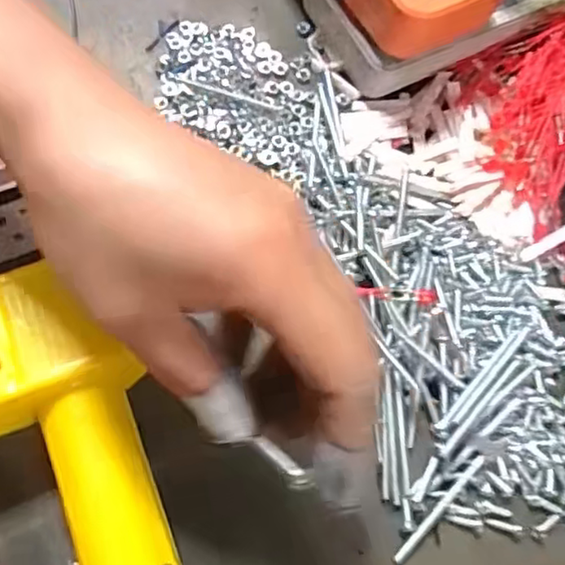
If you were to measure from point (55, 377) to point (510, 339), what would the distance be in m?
0.19

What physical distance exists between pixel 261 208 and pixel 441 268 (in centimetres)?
15.8

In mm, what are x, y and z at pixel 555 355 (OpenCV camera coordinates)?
(115, 29, 305)

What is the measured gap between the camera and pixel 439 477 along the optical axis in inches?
11.17

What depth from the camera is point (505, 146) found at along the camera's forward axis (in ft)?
1.05

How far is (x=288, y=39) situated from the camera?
350mm

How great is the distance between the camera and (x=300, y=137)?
1.042 ft

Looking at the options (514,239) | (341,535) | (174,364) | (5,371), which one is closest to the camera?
(174,364)

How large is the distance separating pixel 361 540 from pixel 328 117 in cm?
19.3

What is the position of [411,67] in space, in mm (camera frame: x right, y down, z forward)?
(60, -105, 312)

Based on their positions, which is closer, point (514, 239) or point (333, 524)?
point (333, 524)

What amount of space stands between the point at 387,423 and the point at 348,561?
0.184 feet

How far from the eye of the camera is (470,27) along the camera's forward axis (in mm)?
304

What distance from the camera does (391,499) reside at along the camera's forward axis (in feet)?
0.91

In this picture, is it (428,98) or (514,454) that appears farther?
(428,98)

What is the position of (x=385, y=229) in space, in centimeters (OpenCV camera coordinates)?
(4.6, -2.6, 30.8)

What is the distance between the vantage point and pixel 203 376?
0.18 m

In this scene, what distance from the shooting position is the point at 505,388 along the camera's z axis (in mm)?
288

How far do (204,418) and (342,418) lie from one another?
0.04m

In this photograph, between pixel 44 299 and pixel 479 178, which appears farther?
pixel 479 178

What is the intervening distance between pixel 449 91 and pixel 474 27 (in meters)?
0.03

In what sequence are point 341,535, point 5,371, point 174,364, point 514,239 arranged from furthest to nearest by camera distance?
point 514,239 → point 341,535 → point 5,371 → point 174,364

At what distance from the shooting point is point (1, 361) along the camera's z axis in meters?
0.22
